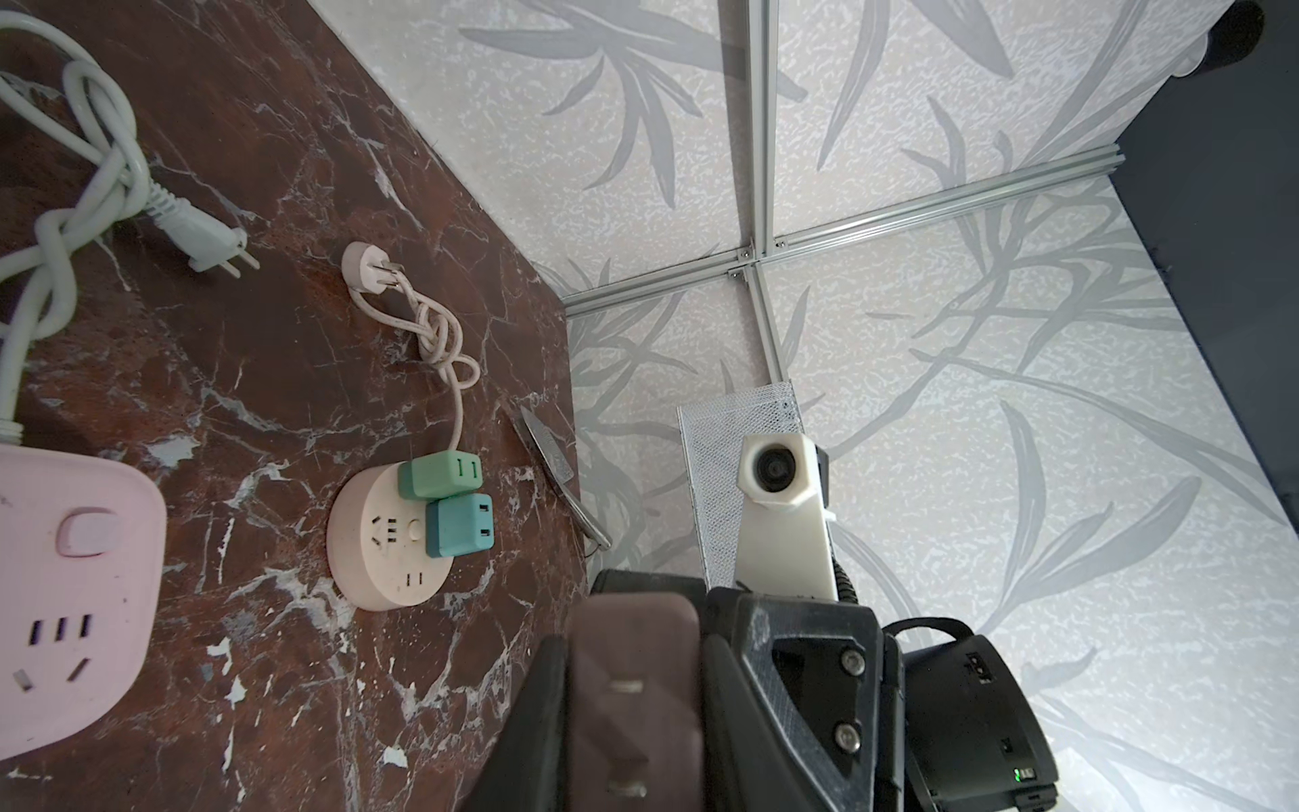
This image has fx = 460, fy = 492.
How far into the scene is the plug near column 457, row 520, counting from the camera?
About 35.5 centimetres
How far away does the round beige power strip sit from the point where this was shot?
About 31.6 centimetres
